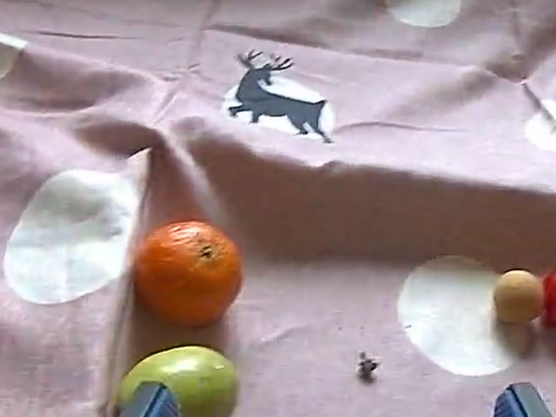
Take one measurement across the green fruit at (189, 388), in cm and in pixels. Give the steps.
Real span ≈ 3.7 cm
Edges: (136, 364), (233, 408)
Span in pixels = √((233 − 136)² + (408 − 364)²) = 107 px
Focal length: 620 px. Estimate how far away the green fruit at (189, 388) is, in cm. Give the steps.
Depth = focal length × real span / span in pixels = 620 × 3.7 / 107 = 21.4 cm
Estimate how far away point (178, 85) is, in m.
0.355
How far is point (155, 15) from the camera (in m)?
0.406
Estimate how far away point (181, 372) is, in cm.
20.1
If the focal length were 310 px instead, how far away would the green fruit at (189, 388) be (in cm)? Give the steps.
Depth = focal length × real span / span in pixels = 310 × 3.7 / 107 = 10.7 cm
